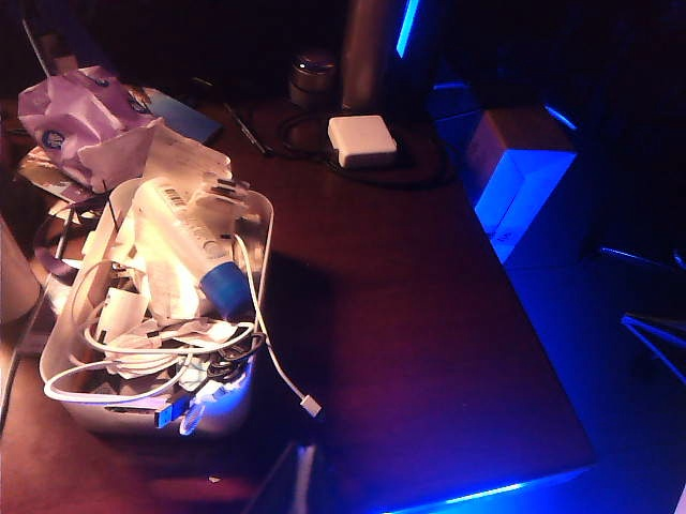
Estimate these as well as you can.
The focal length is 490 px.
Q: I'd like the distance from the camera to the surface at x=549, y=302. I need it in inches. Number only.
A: 61.7
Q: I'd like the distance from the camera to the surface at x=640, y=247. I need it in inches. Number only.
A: 69.0
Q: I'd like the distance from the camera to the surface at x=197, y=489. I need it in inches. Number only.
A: 15.6
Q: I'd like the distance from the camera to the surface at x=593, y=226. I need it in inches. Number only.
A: 68.4
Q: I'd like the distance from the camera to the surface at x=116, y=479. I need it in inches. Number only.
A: 15.4
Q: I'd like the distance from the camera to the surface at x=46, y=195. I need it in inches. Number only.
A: 21.6
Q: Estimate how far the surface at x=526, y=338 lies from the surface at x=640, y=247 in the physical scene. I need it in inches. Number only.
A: 58.5
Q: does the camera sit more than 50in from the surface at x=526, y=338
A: no
